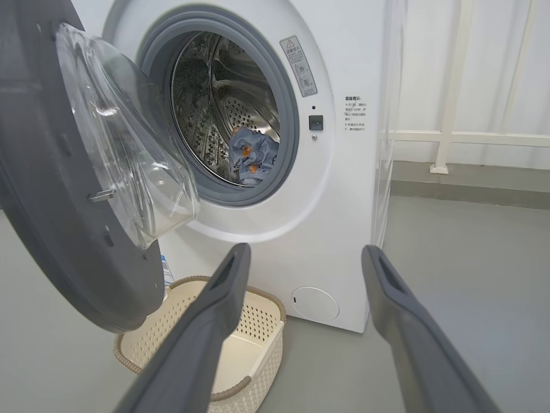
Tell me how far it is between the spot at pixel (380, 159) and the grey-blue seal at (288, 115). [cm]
Roughly 15.4 centimetres

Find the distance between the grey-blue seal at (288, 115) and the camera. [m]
Roughly 0.432 metres

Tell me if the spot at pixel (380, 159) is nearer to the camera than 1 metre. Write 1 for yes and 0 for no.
1

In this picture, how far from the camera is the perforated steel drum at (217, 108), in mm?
Roughly 654 millimetres

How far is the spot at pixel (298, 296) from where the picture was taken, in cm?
Roughly 58.6 centimetres

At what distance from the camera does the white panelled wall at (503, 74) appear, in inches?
Roughly 34.1 inches

